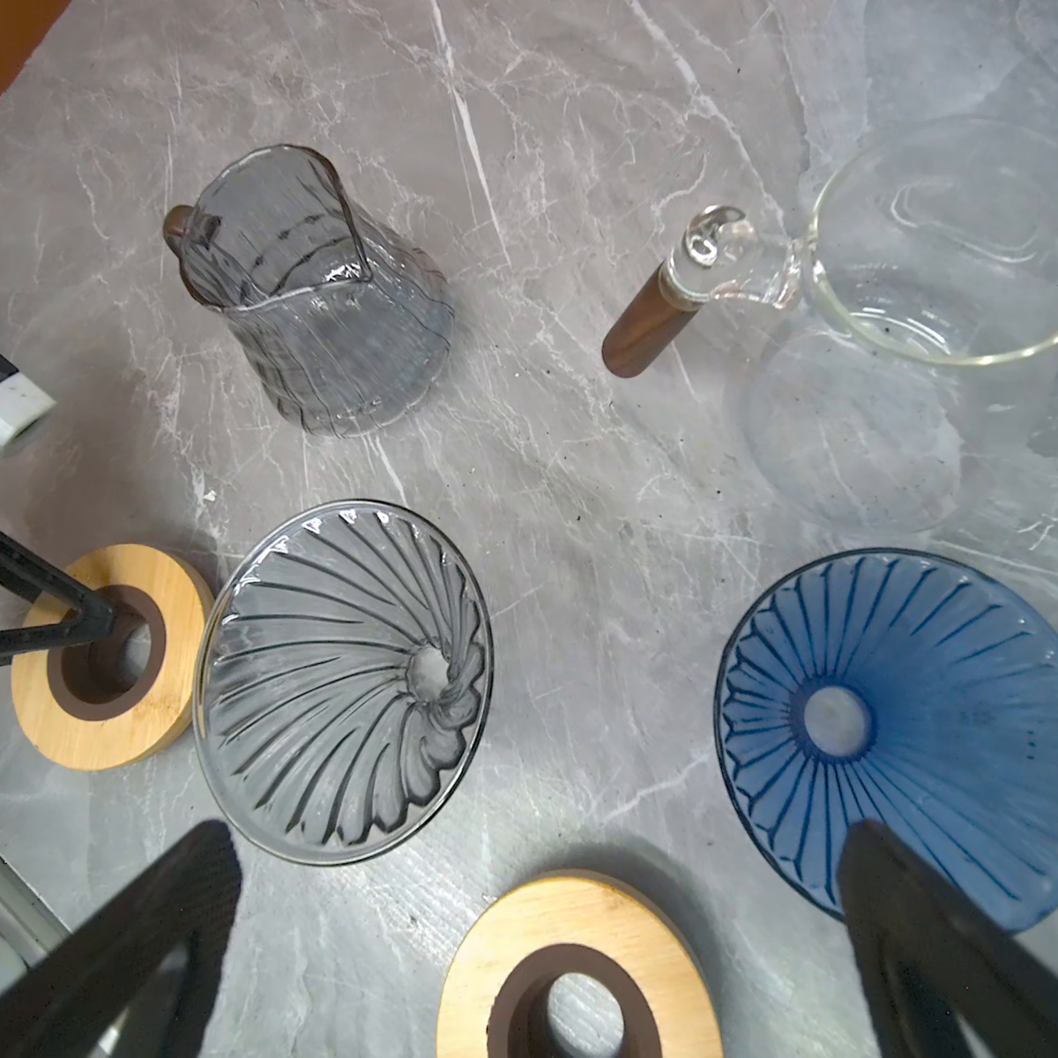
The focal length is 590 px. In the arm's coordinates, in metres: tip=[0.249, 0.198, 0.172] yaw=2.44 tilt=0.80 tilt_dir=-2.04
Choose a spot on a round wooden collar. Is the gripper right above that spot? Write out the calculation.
Round wooden collar: at (93, 725)
Going straight down, the gripper lands at: (634, 764)
Error right in the picture ≈ -0.248 m
Error up in the picture ≈ 0.016 m
Picture right, in the arm's axes = (cos(yaw), sin(yaw)) = (cos(2.44), sin(2.44)) = (-0.764, 0.645)
Picture up, in the arm's axes = (-sin(yaw), cos(yaw)) = (-0.645, -0.764)
Move = error right × picture right + error up × picture up = -0.248 × (-0.764, 0.645) + 0.016 × (-0.645, -0.764) = (0.179, -0.172) m
Target = tip + move = (0.249, 0.198) + (0.179, -0.172) = (0.428, 0.026) m
Distance to move = √(0.179² + (-0.172)²) = 0.248 m
Lined up (within 0.02 m)? 0.248 ≥ 0.02, so no
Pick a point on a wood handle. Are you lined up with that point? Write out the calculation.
Wood handle: at (651, 321)
Going straight down, the gripper lands at: (634, 764)
Error right in the picture ≈ 0.021 m
Error up in the picture ≈ 0.146 m
Picture right, in the arm's axes = (cos(yaw), sin(yaw)) = (cos(2.44), sin(2.44)) = (-0.764, 0.645)
Picture up, in the arm's axes = (-sin(yaw), cos(yaw)) = (-0.645, -0.764)
Move = error right × picture right + error up × picture up = 0.021 × (-0.764, 0.645) + 0.146 × (-0.645, -0.764) = (-0.110, -0.098) m
Target = tip + move = (0.249, 0.198) + (-0.110, -0.098) = (0.139, 0.100) m
Distance to move = √((-0.110)² + (-0.098)²) = 0.147 m
Lined up (within 0.02 m)? 0.147 ≥ 0.02, so no
